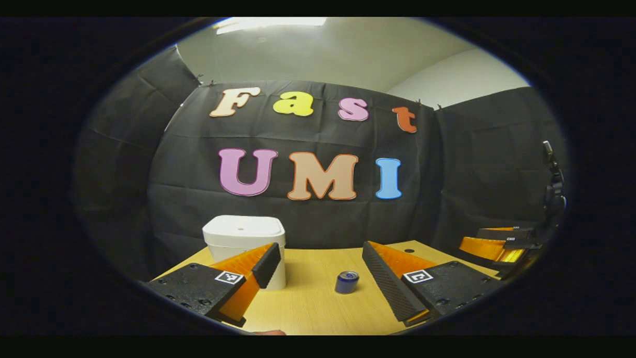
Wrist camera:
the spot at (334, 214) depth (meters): 0.836
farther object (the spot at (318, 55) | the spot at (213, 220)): spot at (318, 55)
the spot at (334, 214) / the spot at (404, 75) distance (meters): 2.017
